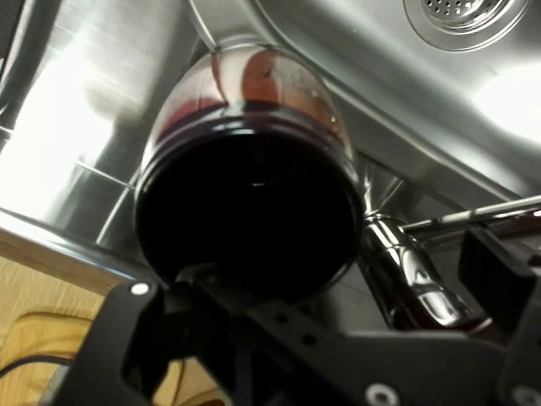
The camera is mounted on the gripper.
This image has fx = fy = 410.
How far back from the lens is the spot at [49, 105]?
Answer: roughly 0.244 m
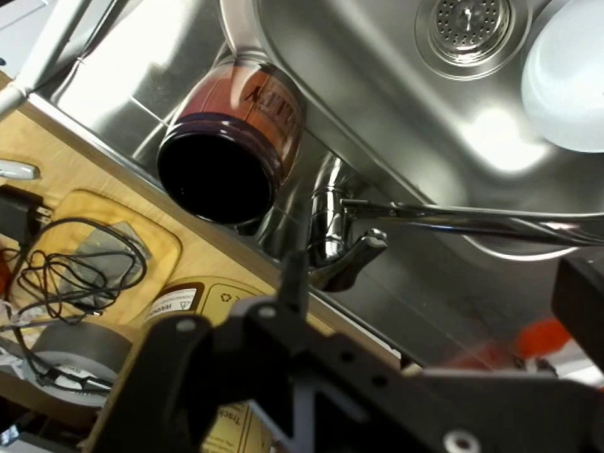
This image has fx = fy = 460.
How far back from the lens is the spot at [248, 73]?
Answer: roughly 0.359 m
